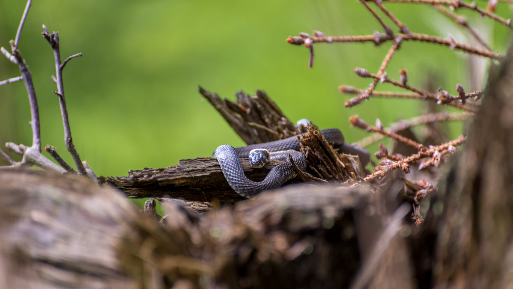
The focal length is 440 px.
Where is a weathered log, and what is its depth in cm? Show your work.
Location: (186, 180)
Edges: (101, 182), (277, 163)
Apparent size = √((277 − 101)² + (182 − 163)²) = 177 px
Actual size ≈ 17.8 cm
Depth = focal length × actual size ÷ apparent size = 440 × 17.8 ÷ 177 = 44.2 cm
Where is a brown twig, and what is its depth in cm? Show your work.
Location: (405, 37)
Edges: (288, 37), (503, 56)
Apparent size = √((503 − 288)² + (56 − 37)²) = 216 px
Actual size ≈ 20.2 cm
Depth = focal length × actual size ÷ apparent size = 440 × 20.2 ÷ 216 = 41.1 cm
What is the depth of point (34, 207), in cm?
28.5
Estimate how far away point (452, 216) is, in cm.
25.8
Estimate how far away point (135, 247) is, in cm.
26.0
